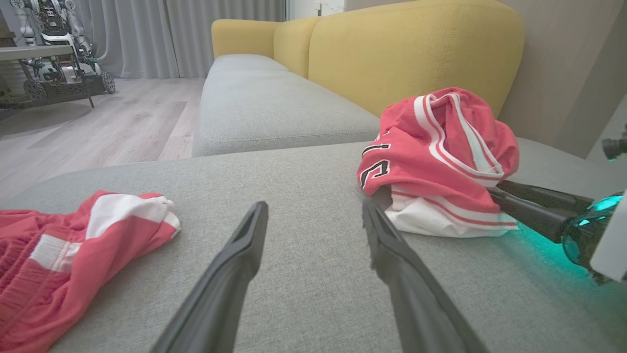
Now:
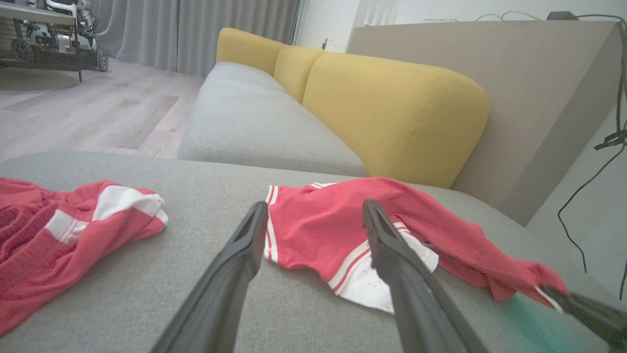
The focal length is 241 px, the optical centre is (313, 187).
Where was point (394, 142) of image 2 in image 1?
[419, 93]
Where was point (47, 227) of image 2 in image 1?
[32, 257]
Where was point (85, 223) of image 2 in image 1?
[79, 244]
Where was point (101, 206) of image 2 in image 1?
[94, 221]
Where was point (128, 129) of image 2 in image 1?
[145, 142]
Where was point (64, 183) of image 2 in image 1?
[70, 204]
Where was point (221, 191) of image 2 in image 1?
[237, 181]
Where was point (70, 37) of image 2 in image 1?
[74, 67]
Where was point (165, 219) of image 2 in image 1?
[176, 223]
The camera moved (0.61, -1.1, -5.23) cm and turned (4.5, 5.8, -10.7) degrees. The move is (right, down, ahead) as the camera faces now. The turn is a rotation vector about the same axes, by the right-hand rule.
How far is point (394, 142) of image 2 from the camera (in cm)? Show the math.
Same point in image 1: (419, 93)
Lens distortion: small
Without the rotation = (419, 93) rotated by (-4.5, -5.8, 10.7) degrees = (402, 135)
Disparity in x = 402 - 394 = 8 px, too small to triangulate
Depth ≈ 75.0 cm
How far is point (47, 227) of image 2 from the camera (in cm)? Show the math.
Same point in image 1: (32, 257)
Lens distortion: too large to triangulate
Depth ≈ 16.9 cm
